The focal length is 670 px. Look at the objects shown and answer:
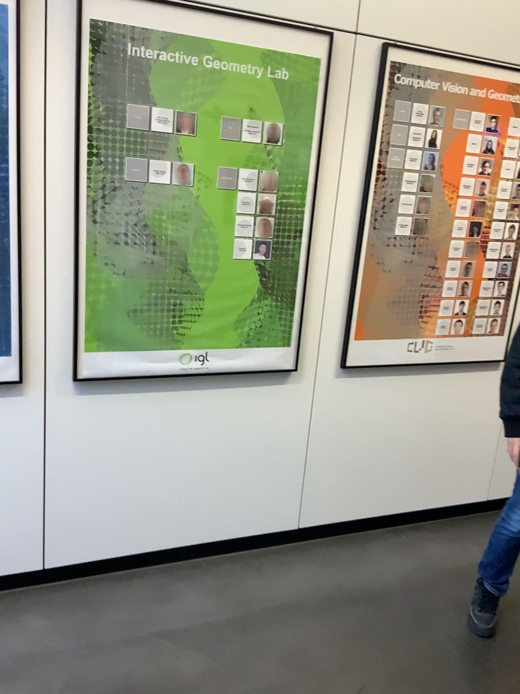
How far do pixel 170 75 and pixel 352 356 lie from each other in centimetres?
136

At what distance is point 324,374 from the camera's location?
290 cm

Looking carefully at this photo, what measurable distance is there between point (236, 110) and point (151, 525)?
5.43 feet

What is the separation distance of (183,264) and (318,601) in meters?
1.43

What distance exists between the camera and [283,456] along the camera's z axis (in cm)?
292

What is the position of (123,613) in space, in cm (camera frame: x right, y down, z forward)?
(-51, 99, 246)

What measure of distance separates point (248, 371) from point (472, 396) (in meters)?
1.25

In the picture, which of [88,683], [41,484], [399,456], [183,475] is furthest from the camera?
[399,456]

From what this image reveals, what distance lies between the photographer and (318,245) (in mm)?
2700

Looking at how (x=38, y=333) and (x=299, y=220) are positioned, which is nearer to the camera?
(x=38, y=333)

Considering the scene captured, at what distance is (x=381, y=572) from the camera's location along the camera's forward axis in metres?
2.90

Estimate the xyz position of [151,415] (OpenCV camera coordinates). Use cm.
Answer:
(-42, 27, 261)

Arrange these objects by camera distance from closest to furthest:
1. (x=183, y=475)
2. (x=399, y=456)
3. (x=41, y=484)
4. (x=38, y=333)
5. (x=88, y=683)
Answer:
(x=88, y=683), (x=38, y=333), (x=41, y=484), (x=183, y=475), (x=399, y=456)

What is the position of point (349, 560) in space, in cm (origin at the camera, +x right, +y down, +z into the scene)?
(40, 95, 298)

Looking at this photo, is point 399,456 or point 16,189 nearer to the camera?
point 16,189

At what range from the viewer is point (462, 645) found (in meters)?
2.48

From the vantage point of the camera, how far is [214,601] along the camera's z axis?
2591 millimetres

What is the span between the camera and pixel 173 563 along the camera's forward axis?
2.79 m

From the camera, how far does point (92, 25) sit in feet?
7.03

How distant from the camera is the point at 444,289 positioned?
3031 millimetres

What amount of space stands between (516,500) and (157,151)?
5.78 ft

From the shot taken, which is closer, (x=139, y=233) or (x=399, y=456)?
(x=139, y=233)

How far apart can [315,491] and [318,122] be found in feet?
5.20
